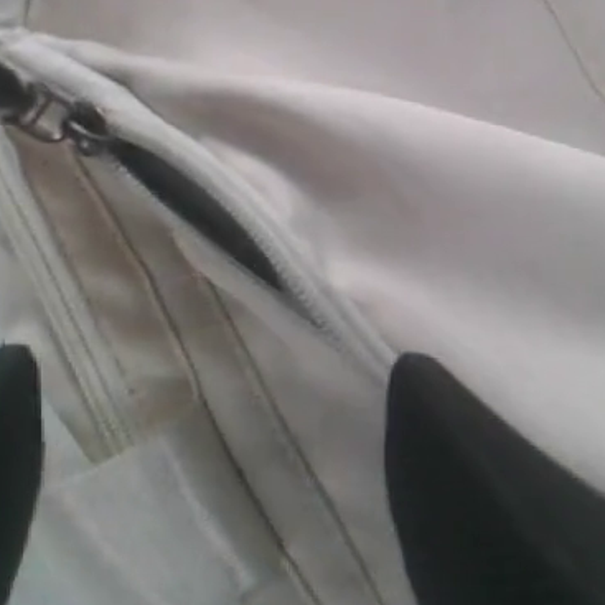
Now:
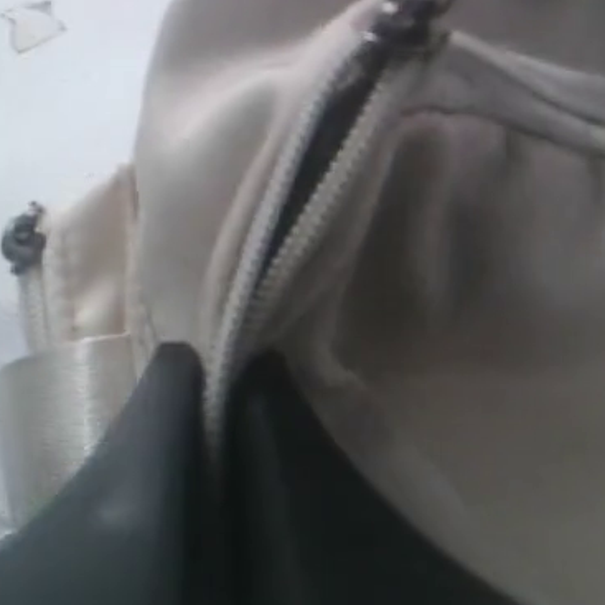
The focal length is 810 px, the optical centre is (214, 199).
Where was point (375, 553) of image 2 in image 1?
on the gripper
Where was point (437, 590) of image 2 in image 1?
on the gripper
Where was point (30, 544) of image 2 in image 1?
on the gripper
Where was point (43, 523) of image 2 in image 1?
on the gripper
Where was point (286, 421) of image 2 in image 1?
on the gripper
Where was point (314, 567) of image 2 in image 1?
on the gripper
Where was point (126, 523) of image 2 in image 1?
on the gripper
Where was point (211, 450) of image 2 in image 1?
on the gripper
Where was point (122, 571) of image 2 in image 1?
on the gripper
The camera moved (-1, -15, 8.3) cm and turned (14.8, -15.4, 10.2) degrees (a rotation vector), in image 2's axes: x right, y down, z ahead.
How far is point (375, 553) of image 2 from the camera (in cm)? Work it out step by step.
In image 1: it moves with the camera, so can't triangulate
Estimated depth ≈ 7.0 cm
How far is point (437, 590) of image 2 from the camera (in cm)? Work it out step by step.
In image 1: it moves with the camera, so can't triangulate
Estimated depth ≈ 6.4 cm
